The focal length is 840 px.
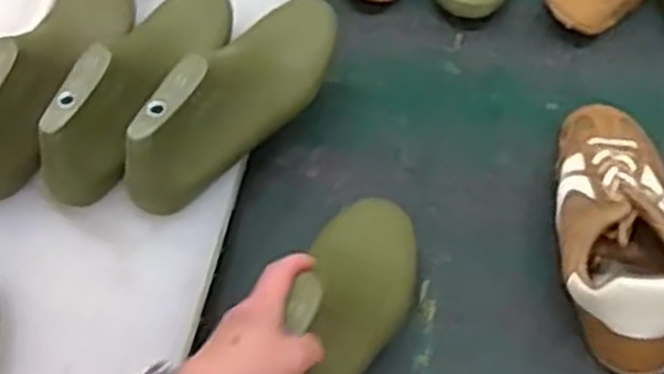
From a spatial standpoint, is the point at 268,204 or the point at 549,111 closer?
the point at 268,204

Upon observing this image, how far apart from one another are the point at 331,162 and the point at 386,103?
9.2cm

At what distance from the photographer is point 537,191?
79.6 centimetres

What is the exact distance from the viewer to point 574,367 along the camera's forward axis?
697 mm

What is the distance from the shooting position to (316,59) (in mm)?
778

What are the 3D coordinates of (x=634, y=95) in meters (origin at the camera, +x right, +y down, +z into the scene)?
(0.293, -0.089, 0.888)

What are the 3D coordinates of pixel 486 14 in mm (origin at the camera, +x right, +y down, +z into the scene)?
(159, -181, 928)

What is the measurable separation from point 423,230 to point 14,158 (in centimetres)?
36.5

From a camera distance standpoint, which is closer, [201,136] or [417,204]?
[201,136]

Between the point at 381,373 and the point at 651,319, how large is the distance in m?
0.20

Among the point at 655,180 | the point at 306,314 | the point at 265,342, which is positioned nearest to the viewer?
the point at 265,342

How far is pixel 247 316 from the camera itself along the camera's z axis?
52.2 centimetres

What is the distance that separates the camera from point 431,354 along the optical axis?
688mm

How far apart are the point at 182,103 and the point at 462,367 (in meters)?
0.31

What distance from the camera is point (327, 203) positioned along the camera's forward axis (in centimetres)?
77.7

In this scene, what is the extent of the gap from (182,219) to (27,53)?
191 mm

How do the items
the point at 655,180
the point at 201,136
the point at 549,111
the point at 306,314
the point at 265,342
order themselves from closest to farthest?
the point at 265,342 → the point at 306,314 → the point at 201,136 → the point at 655,180 → the point at 549,111

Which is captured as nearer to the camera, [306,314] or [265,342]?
[265,342]

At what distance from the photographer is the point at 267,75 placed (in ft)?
2.36

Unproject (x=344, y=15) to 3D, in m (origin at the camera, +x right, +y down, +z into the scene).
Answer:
(0.012, -0.187, 0.939)

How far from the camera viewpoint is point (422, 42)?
0.91 m

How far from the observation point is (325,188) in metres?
0.79

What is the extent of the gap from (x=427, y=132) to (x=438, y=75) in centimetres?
7.9
